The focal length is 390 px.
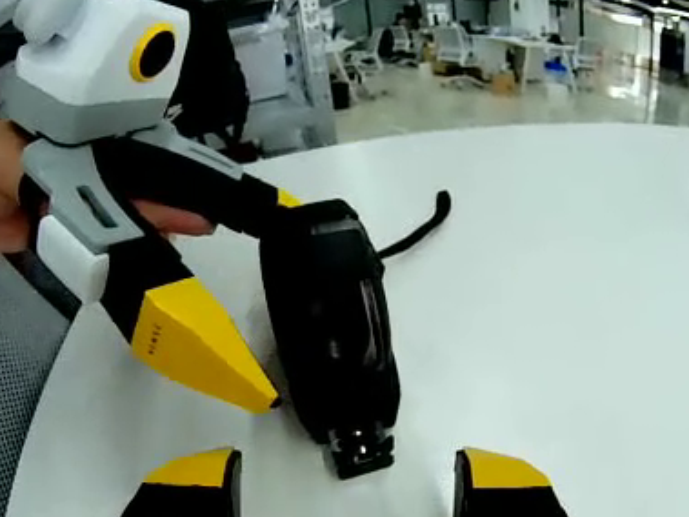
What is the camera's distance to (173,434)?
6.54 inches

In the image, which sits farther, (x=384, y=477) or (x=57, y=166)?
(x=384, y=477)

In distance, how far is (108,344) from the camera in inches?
8.80

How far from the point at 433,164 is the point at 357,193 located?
102 mm

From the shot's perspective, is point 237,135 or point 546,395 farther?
point 237,135

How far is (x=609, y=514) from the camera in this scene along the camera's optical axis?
104mm

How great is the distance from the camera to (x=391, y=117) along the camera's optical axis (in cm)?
329.9

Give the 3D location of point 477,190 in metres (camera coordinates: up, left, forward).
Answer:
(0.063, -0.123, 0.339)

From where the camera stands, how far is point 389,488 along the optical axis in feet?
0.449

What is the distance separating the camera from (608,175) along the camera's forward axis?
1.142 feet

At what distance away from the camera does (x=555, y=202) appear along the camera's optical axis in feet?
1.014

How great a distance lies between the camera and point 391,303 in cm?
23.0

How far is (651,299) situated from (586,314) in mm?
60

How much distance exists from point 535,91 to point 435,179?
4.296 meters

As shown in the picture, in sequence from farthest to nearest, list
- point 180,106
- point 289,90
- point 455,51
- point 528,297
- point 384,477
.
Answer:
point 455,51
point 289,90
point 180,106
point 528,297
point 384,477

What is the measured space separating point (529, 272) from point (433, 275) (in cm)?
6.7

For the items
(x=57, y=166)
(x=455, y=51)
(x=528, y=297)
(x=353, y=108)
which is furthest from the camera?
(x=455, y=51)

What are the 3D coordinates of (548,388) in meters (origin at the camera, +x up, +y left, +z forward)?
(-0.064, -0.100, 0.163)

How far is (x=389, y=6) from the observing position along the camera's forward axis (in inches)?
178.76

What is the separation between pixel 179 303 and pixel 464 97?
411.7cm

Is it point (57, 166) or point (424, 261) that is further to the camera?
point (424, 261)

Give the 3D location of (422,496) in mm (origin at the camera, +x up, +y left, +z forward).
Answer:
(-96, -31, 132)

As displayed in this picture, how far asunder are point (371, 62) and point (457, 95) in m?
1.342
